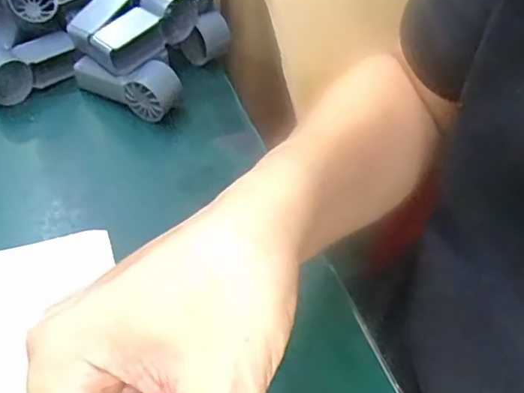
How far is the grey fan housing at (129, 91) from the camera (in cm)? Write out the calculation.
Opposite edges: (80, 58), (177, 107)
Real size ≈ 9.2 cm
Apparent size = √((177 - 80)² + (107 - 58)²) = 109 px
Focal length ≈ 570 px
Distance from the camera = focal length · real size / apparent size = 570 · 9.2 / 109 = 48.1 cm
